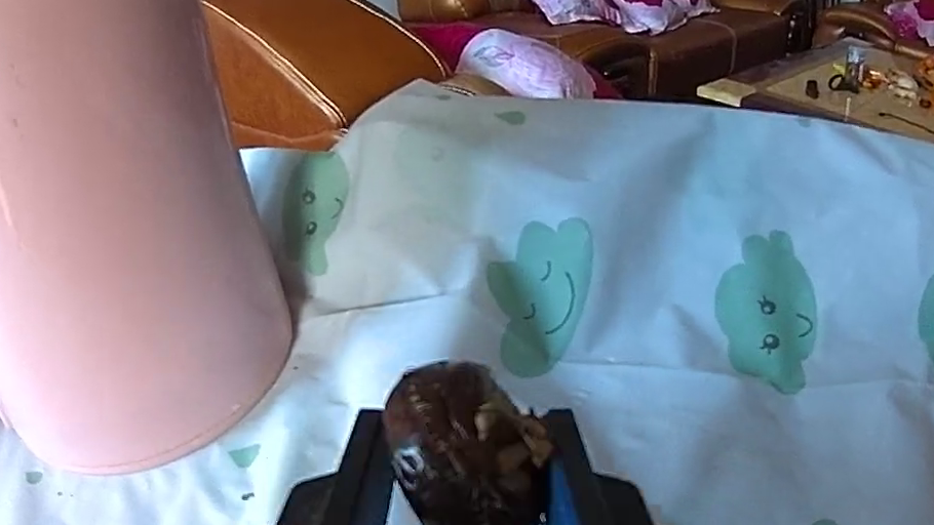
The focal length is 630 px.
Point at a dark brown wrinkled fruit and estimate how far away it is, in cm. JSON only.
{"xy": [464, 457], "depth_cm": 9.7}
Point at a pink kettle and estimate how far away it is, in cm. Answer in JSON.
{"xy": [72, 145], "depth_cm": 15.4}
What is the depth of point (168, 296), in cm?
19.2
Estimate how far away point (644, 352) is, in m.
0.23
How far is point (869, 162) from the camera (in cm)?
23.6
